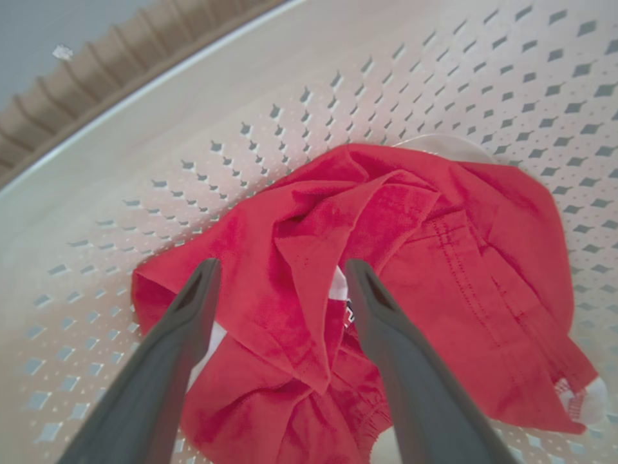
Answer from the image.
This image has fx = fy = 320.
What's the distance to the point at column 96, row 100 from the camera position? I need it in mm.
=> I'd say 67 mm.
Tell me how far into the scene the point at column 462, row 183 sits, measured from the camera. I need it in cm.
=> It's 16.7 cm away.
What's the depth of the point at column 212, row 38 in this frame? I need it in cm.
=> Somewhere near 7.0 cm.
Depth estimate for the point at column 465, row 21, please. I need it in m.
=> About 0.104 m.
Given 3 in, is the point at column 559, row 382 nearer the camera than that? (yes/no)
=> no
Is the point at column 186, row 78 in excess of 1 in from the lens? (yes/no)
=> yes
